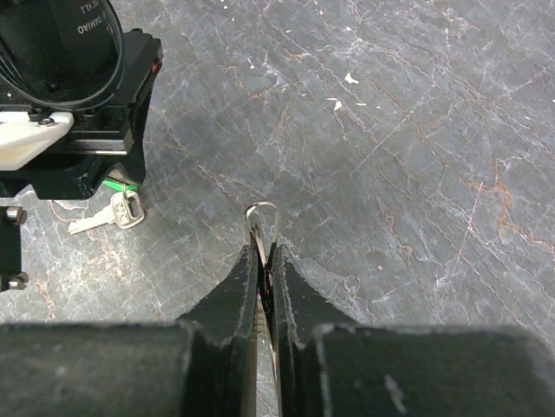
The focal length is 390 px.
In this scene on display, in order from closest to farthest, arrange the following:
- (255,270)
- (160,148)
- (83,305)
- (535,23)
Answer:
1. (255,270)
2. (83,305)
3. (160,148)
4. (535,23)

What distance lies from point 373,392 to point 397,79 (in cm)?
30.1

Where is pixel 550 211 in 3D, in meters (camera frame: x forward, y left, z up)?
(0.271, -0.190, -0.002)

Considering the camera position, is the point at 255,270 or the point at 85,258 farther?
the point at 85,258

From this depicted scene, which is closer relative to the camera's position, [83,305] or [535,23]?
[83,305]

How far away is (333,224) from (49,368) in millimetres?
241

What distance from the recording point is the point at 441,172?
0.910 feet

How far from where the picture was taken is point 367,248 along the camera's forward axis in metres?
0.262

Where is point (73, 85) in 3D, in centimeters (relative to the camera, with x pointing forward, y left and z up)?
(14.7, 7.8, 4.7)

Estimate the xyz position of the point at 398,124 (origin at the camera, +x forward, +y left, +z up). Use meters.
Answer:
(0.287, -0.089, 0.061)

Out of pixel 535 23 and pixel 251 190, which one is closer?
pixel 251 190

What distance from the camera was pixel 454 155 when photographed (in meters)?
0.281

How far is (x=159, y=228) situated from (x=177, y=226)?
0.012 metres

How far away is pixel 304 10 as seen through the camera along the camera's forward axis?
1.027 ft

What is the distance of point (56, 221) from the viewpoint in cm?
26.2

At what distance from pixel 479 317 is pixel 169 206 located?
217 mm

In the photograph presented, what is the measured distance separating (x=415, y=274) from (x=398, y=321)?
0.107ft

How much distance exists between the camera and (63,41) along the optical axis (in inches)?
5.42

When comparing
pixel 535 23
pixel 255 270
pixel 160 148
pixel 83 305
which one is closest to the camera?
pixel 255 270

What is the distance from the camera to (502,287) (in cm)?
25.6

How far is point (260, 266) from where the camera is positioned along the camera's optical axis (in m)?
0.120

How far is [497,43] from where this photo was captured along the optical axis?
30.8 cm

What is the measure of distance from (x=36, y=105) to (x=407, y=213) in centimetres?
22.3
